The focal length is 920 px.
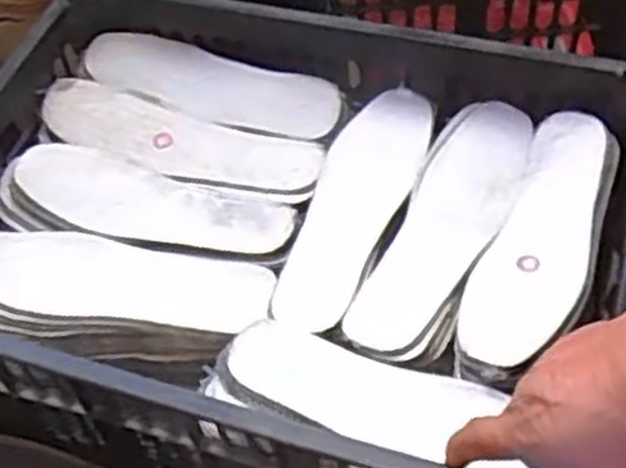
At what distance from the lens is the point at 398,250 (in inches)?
25.55

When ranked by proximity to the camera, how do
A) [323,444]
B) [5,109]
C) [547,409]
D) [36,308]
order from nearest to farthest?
[547,409], [323,444], [36,308], [5,109]

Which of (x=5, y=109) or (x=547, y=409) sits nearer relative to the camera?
(x=547, y=409)

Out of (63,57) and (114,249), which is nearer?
(114,249)

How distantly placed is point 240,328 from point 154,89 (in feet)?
0.80

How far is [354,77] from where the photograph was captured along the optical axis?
2.424 feet

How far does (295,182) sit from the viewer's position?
27.57 inches

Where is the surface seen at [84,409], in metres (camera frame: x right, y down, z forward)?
(-0.154, 0.118, 0.614)

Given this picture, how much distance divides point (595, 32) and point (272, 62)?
1.115 ft

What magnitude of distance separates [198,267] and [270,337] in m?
0.09

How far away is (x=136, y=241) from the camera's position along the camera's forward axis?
67.7cm

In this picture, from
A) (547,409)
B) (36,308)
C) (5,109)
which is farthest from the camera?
(5,109)

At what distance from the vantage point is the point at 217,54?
769mm

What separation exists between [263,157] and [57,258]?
17.5 centimetres

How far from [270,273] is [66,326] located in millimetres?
148

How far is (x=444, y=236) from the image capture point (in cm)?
65.1

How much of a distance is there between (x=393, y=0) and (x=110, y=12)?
0.26 m

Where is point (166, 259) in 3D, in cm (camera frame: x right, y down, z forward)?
(-10.7, 1.9, 66.7)

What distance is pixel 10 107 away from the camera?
728 mm

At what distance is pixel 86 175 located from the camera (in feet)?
2.33

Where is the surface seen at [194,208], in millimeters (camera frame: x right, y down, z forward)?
(-90, -19, 690)

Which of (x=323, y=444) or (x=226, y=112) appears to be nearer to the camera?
(x=323, y=444)

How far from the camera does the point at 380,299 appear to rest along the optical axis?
621mm
